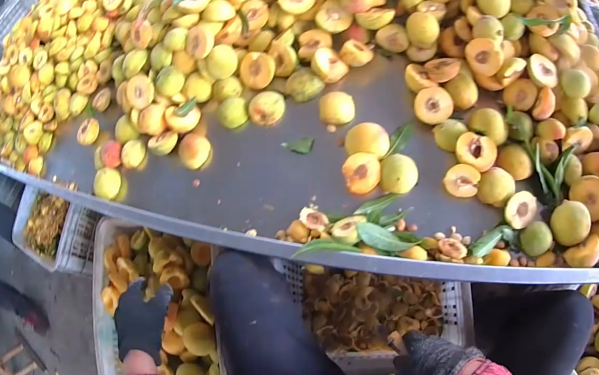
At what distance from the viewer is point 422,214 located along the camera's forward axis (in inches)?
17.53

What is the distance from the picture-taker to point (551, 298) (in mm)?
345

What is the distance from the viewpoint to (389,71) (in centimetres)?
58.1

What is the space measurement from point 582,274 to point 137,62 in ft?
2.84

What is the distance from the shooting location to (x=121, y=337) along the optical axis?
36.4 centimetres

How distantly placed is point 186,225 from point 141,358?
208 millimetres

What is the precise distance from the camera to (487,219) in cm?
42.4

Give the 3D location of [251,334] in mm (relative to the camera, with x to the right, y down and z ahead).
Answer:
(-68, 188, 390)

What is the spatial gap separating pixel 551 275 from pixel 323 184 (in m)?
0.36

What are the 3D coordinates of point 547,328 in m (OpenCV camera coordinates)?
(0.346, 0.214, 0.338)

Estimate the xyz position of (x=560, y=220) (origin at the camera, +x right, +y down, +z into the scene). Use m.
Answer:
(0.377, 0.055, 0.364)

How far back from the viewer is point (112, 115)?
2.236 ft

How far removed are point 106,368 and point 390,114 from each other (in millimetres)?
859

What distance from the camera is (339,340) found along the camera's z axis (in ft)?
2.24

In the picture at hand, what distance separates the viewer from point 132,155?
0.57m

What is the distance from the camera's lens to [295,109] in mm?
556

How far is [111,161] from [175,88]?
0.632 ft
